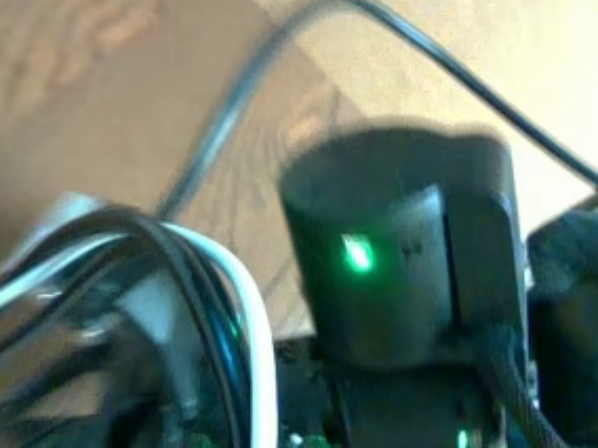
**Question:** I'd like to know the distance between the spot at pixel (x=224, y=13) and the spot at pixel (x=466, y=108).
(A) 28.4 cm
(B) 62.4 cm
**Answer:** A

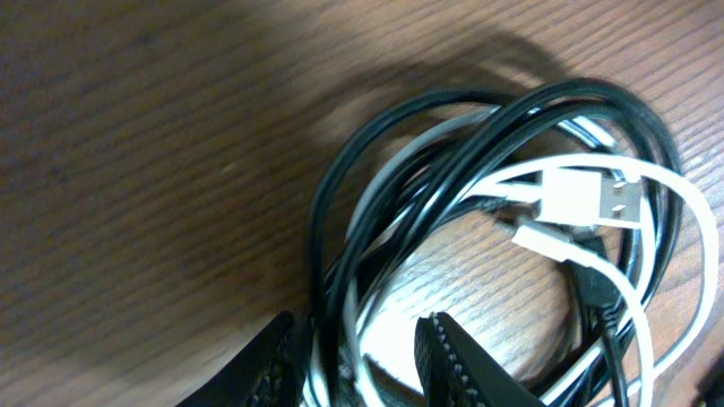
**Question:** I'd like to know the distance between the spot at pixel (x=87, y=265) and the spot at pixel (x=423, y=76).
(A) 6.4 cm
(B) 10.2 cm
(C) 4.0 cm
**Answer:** B

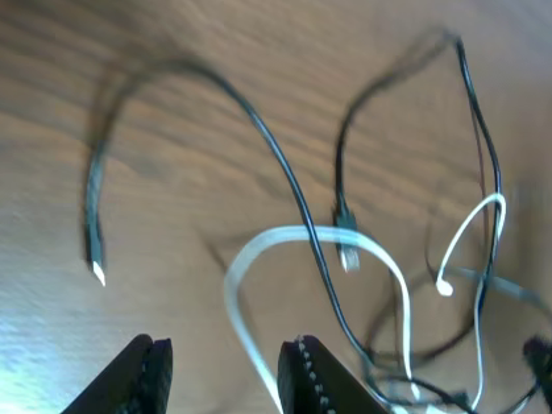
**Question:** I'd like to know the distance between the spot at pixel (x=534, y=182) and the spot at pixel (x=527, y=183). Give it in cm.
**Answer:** 1.4 cm.

